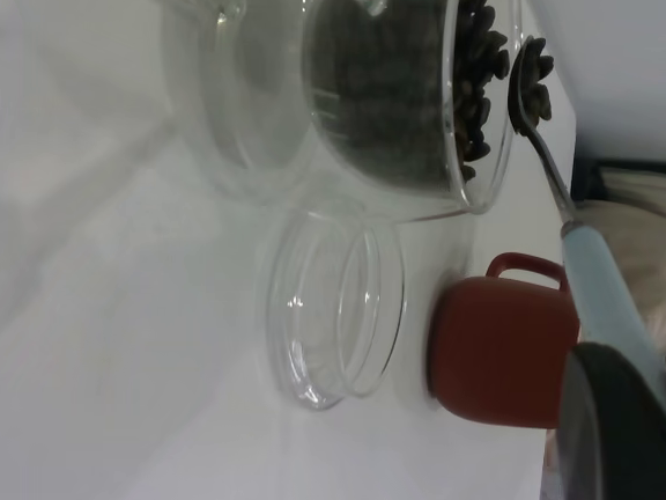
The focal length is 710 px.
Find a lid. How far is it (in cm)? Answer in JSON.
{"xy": [334, 303], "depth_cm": 30.6}
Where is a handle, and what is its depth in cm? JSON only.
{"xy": [509, 260], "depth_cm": 50.2}
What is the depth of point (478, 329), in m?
0.42
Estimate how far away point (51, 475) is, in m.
0.17
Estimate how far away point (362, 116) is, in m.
0.20
